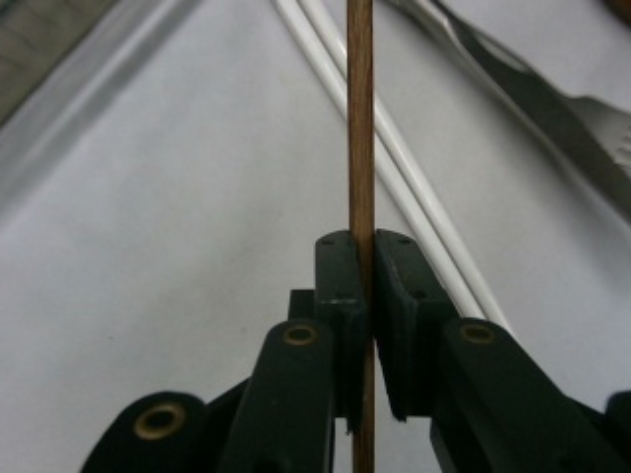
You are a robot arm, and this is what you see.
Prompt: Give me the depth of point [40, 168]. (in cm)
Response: Close to 15.1 centimetres.

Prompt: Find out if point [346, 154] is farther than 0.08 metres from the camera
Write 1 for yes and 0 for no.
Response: 1

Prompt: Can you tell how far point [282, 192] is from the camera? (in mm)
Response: Roughly 154 millimetres.

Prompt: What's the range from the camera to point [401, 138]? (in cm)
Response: Depth: 16.1 centimetres.

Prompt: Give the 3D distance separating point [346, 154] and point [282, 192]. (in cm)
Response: Roughly 2.7 centimetres in a straight line.

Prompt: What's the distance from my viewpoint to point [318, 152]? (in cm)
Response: It's 15.8 centimetres away.

